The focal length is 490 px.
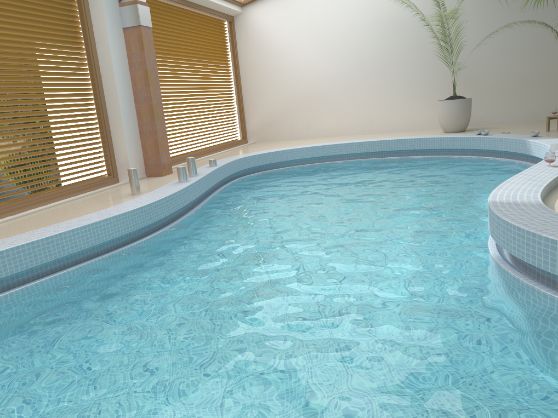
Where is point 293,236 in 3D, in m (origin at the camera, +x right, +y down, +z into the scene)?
(0.13, 0.25, 4.41)

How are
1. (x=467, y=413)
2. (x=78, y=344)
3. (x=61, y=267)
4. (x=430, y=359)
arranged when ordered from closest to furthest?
1. (x=467, y=413)
2. (x=430, y=359)
3. (x=78, y=344)
4. (x=61, y=267)

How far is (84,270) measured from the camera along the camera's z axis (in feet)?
13.2

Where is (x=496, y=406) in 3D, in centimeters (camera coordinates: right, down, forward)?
(82, 75, 184)

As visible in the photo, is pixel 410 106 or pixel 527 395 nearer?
pixel 527 395

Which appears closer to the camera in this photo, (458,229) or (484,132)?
(458,229)

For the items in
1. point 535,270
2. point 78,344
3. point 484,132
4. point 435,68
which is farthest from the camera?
point 435,68

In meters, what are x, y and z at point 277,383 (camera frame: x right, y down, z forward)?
(-0.01, 0.76, 2.13)

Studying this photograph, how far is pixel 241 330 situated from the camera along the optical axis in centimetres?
267

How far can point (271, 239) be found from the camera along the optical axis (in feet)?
14.4

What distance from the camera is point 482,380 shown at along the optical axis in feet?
6.59

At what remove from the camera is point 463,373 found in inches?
81.5

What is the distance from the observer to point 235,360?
236 centimetres

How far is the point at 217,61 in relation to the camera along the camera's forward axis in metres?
11.3

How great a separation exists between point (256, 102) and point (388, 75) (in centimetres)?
317

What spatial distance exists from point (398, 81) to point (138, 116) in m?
6.06

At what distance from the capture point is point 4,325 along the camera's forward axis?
3062mm

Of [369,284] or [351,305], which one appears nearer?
[351,305]

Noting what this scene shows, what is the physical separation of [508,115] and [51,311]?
9874 mm

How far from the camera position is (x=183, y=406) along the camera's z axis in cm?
203

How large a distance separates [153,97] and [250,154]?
2.08m

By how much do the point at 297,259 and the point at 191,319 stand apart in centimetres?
113

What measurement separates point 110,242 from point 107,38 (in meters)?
3.56
